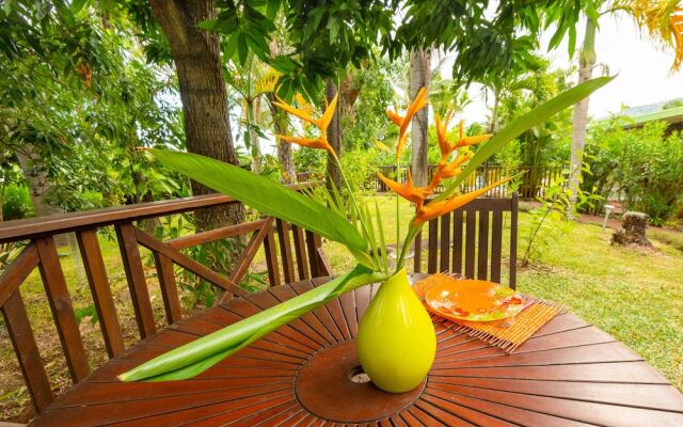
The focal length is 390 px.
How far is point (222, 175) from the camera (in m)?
0.70
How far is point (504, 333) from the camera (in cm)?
110.1
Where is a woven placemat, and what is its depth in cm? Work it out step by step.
Pixel: (498, 328)
Edge pixels: (415, 293), (539, 328)
Apparent size = √((539 - 415)² + (328 - 293)²) = 129 px
Real size ≈ 37.8 cm
Distance = focal length · real size / apparent size = 390 · 37.8 / 129 = 114.3 cm
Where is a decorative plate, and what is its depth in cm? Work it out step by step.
Pixel: (473, 300)
Edge pixels: (425, 298), (524, 304)
Apparent size = √((524 - 425)² + (304 - 298)²) = 99 px
Real size ≈ 32.2 cm
Distance = focal length · real size / apparent size = 390 · 32.2 / 99 = 126.8 cm
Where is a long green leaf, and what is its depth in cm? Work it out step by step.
Pixel: (244, 331)
Edge pixels: (123, 380), (381, 273)
Apparent size = √((381 - 123)² + (380 - 273)²) = 279 px
Real size ≈ 41.7 cm
Distance = focal length · real size / apparent size = 390 · 41.7 / 279 = 58.3 cm
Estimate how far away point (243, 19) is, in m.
1.61
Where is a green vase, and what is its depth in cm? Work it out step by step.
Pixel: (396, 337)
Edge pixels: (396, 273), (397, 392)
Apparent size = √((397 - 396)² + (392 - 273)²) = 119 px
Real size ≈ 26.8 cm
Distance = focal length · real size / apparent size = 390 · 26.8 / 119 = 87.8 cm
